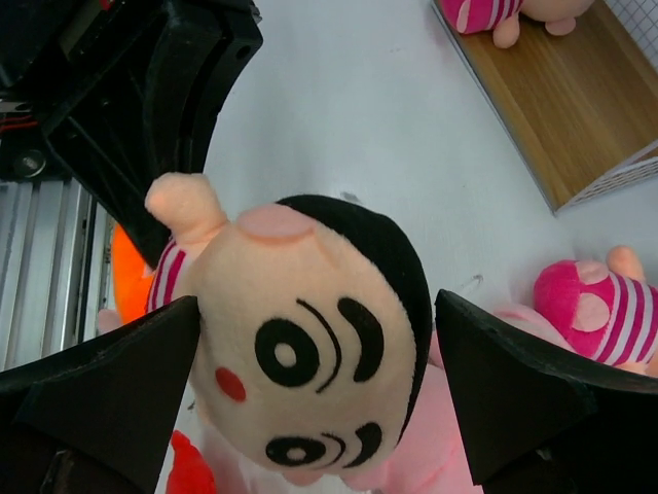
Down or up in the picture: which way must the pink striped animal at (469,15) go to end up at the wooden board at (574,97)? down
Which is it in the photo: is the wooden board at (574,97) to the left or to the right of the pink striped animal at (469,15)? right
